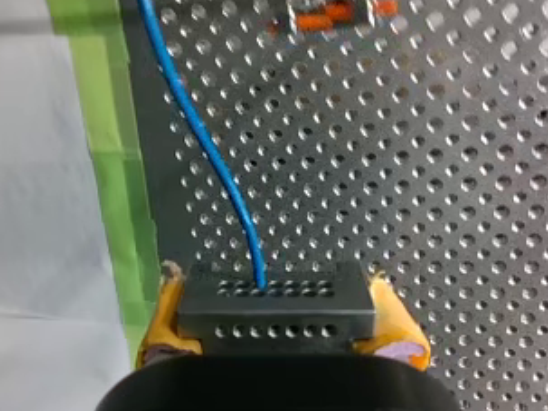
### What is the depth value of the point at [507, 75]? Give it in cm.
31.8 cm

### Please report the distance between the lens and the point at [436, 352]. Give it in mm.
402 mm

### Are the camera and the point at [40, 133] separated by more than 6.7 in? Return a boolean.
true

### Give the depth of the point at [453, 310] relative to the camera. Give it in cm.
38.5 cm

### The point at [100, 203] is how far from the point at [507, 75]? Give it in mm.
291 mm

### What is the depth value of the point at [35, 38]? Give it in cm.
37.3 cm

